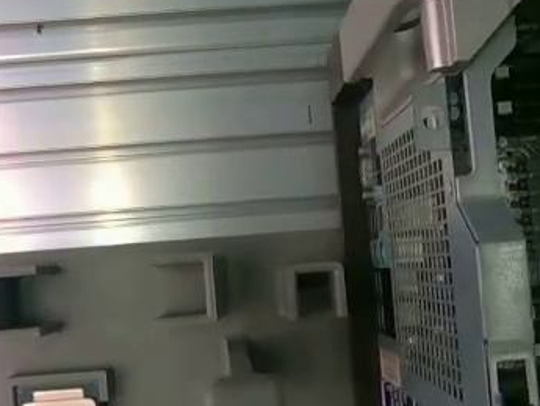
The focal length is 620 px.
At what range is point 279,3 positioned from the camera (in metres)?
0.39

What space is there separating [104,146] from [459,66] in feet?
0.73

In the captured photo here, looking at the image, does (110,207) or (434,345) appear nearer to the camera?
(434,345)

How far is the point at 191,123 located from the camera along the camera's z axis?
14.77 inches

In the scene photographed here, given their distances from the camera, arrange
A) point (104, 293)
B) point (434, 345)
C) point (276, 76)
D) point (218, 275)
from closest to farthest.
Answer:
point (434, 345) → point (218, 275) → point (104, 293) → point (276, 76)

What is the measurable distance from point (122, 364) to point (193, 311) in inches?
2.02

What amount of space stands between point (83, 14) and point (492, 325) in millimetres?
298

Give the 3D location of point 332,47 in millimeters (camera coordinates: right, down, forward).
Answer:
(34, -85, 350)

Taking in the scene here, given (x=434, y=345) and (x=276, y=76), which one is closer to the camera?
(x=434, y=345)

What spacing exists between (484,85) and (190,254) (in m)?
0.17

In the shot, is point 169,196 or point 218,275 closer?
point 218,275

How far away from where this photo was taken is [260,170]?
37.5cm

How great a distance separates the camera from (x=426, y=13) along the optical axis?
0.23 m

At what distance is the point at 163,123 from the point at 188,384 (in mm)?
156

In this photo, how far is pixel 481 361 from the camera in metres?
0.21

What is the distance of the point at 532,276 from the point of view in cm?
36.3

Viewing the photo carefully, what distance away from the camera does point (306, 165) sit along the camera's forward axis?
1.238ft

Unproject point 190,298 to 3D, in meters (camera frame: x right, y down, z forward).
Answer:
(-0.047, 0.056, 0.359)

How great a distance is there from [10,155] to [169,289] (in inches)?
4.93

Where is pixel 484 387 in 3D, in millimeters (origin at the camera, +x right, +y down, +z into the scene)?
(72, 62, 207)

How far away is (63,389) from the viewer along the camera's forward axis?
13.31 inches

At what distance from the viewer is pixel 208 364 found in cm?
35.6

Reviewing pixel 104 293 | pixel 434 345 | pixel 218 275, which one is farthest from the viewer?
pixel 104 293
